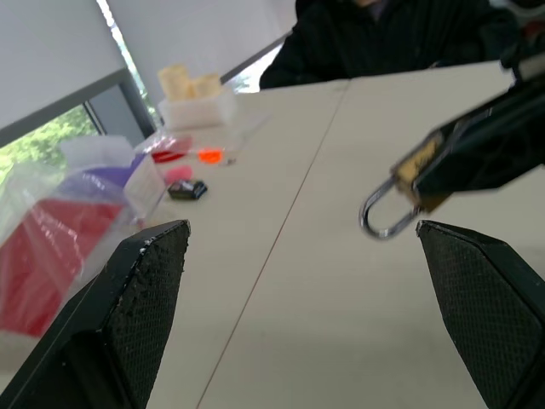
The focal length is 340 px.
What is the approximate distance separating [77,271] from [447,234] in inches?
11.38

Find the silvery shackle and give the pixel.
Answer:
[382, 217]

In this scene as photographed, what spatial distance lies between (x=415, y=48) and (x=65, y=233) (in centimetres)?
92.1

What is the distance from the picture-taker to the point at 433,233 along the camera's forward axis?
9.4 cm

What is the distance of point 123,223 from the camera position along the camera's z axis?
0.319m

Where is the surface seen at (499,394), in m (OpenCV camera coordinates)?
(0.045, 0.037, 0.066)

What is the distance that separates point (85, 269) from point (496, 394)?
29.6 cm

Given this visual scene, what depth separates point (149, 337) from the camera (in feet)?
0.231

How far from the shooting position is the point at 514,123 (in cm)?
11.1

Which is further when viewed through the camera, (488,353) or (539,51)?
(539,51)

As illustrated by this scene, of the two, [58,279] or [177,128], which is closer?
[58,279]

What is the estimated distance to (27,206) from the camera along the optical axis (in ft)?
1.089

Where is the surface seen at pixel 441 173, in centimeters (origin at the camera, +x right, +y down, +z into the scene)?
(6.0, -1.2, 11.8)

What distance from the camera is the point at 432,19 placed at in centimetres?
85.6

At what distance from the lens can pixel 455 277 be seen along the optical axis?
0.270 feet

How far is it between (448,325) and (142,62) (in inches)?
40.80

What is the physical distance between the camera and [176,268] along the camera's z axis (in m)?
0.088
